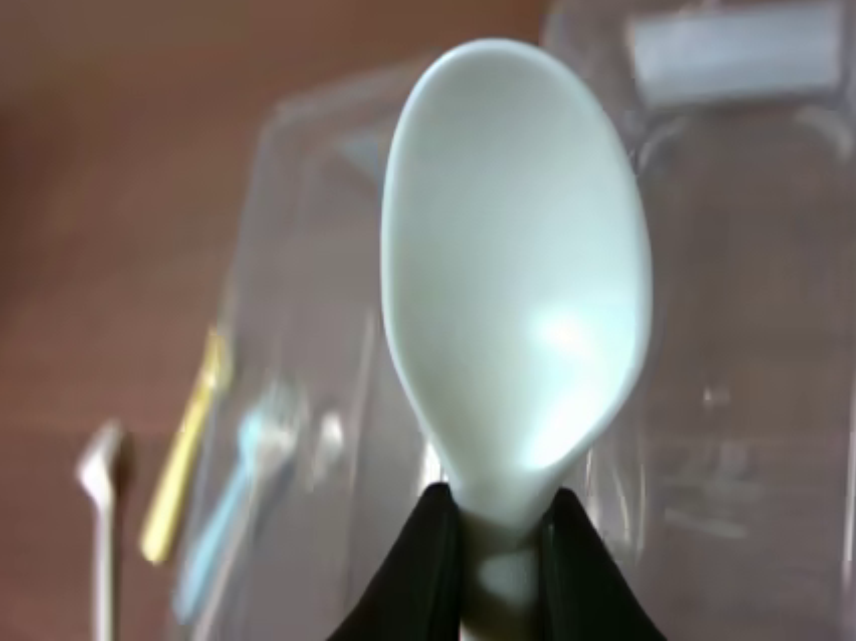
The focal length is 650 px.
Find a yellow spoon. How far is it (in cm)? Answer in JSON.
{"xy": [218, 366], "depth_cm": 45.9}
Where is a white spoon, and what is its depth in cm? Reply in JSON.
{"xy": [513, 216], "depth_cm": 10.8}
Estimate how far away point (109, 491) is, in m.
0.461
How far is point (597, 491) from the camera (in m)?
0.309
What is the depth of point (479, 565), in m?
0.084
